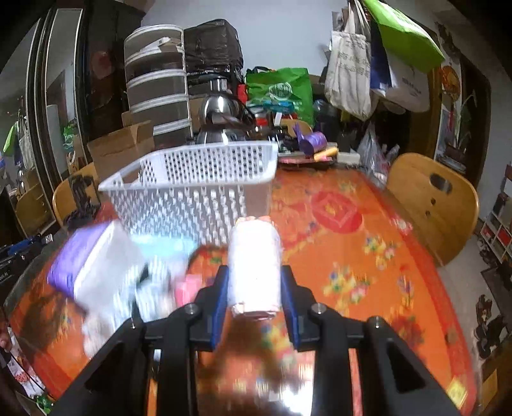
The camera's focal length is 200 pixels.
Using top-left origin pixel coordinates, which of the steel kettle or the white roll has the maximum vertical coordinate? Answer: the white roll
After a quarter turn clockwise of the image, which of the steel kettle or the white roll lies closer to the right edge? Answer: the steel kettle
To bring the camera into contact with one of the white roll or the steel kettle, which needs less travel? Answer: the white roll
